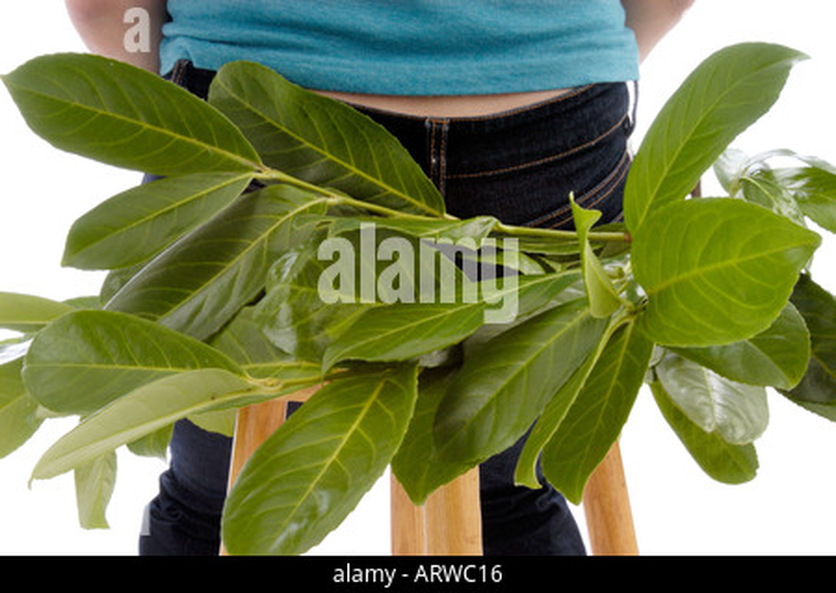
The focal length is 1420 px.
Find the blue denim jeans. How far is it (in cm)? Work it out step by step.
Location: (470, 186)
Opposite edges: (210, 554), (604, 86)
Apparent size = √((604 − 210)² + (554 − 86)²) = 612 px
Physical size ≈ 49.2 cm
Distance = focal length × physical size / apparent size = 1420 × 49.2 / 612 = 114.2 cm
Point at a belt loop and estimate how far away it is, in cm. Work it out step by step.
Location: (437, 151)
Opposite edges: (435, 118), (443, 196)
Apparent size = √((443 − 435)² + (196 − 118)²) = 78 px
Physical size ≈ 5.9 cm
Distance = focal length × physical size / apparent size = 1420 × 5.9 / 78 = 107.4 cm
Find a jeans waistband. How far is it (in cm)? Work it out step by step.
Location: (495, 131)
Opposite edges: (171, 79), (628, 134)
Apparent size = √((628 − 171)² + (134 − 79)²) = 460 px
Physical size ≈ 35.8 cm
Distance = focal length × physical size / apparent size = 1420 × 35.8 / 460 = 110.5 cm
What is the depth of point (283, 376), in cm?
73.8
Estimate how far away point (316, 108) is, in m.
0.788
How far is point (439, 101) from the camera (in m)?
1.082
